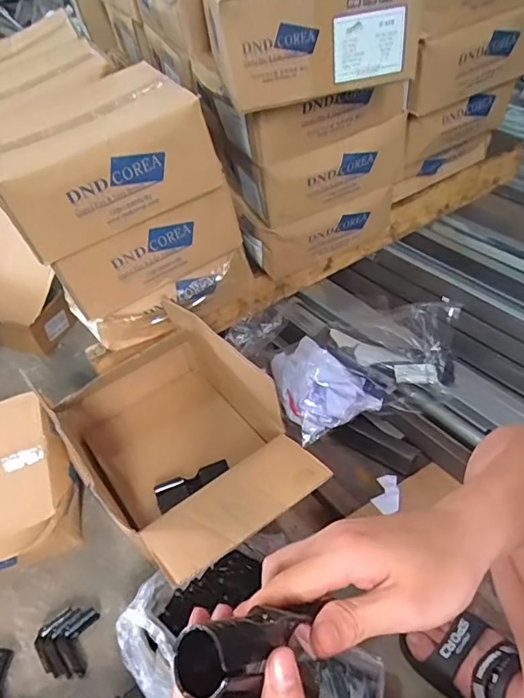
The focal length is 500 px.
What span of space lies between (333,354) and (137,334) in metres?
0.366

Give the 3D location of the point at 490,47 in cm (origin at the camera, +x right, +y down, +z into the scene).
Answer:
(41.1, -54.4, 89.4)

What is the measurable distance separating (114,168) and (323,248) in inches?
19.02

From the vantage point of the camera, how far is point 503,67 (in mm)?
953

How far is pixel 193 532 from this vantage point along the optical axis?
672 mm

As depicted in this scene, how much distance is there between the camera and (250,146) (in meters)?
0.818

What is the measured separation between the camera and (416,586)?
0.914ft

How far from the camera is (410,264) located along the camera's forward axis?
115.0 centimetres

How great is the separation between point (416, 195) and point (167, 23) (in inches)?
25.20

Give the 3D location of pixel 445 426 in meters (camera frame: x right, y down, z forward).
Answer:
(0.326, 0.138, 0.882)

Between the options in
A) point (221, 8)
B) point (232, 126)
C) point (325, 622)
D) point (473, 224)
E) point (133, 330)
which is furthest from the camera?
point (473, 224)

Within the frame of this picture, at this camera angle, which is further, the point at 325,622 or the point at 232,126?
the point at 232,126

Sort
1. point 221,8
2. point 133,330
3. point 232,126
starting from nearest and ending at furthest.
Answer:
point 221,8
point 232,126
point 133,330

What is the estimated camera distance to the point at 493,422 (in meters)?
0.852

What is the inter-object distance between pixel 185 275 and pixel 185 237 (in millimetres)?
76

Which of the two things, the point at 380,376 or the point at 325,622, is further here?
the point at 380,376

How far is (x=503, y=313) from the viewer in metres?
1.051

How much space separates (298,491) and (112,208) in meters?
0.486

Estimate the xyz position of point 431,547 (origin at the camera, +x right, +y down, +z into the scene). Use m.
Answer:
(0.100, 0.117, 0.291)

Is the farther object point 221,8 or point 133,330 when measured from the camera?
point 133,330

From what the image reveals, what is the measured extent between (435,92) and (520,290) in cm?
46.0

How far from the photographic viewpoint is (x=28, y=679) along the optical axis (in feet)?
2.367

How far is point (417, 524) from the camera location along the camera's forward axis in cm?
31.1
